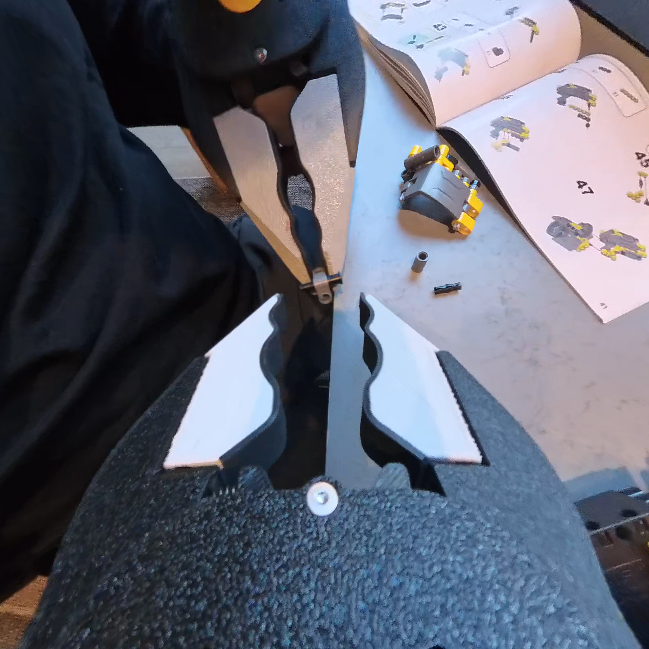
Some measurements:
Point (503, 294) sits 17.5 centimetres from the camera.
Point (387, 213) sits 20.0 centimetres from the camera.
Point (154, 33) sits 20.3 centimetres from the camera.
Point (66, 100) sits 15.3 centimetres from the camera.
Point (627, 554) sits 10.8 centimetres from the camera.
